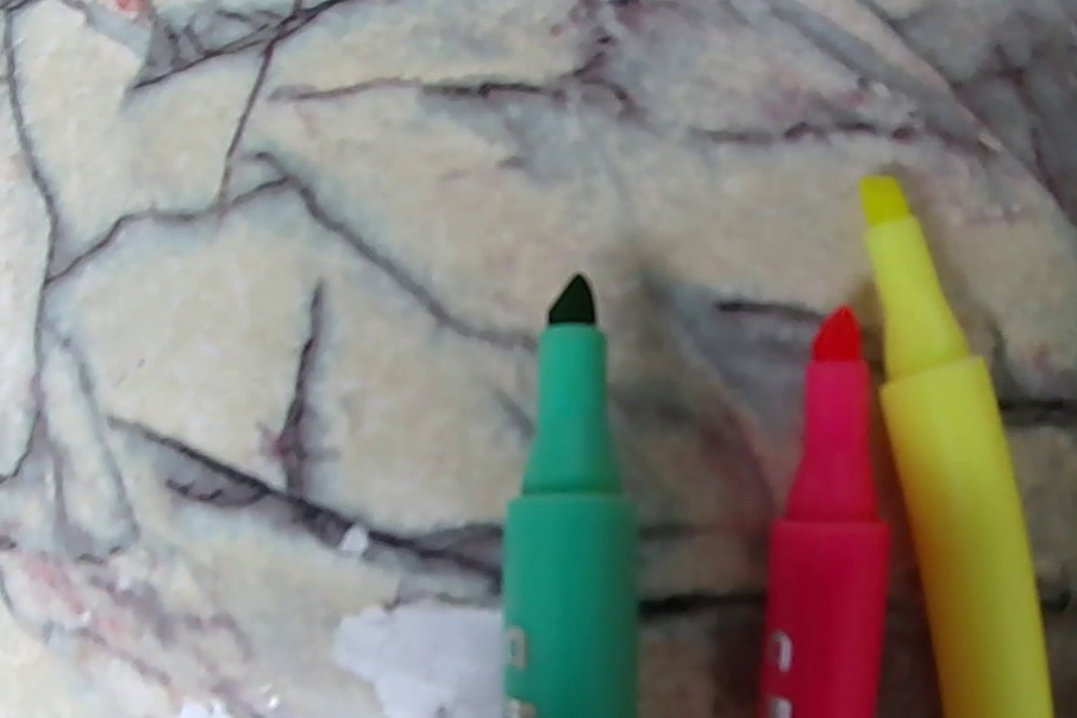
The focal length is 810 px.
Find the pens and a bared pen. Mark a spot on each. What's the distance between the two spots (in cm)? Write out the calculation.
Pens: pixel (964, 523), depth: about 8.6 cm
Bared pen: pixel (571, 461), depth: about 8.4 cm
Difference in the image plane: about 4.8 cm
Depth difference = 8.6 - 8.4 = 0.2 cm
Total distance = sqrt(difference in the image plane^2 + depth difference^2) = sqrt(4.8^2 + 0.2^2) = 4.8 cm
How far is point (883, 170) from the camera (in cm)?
10.5
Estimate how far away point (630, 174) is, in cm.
11.2
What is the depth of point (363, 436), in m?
0.113
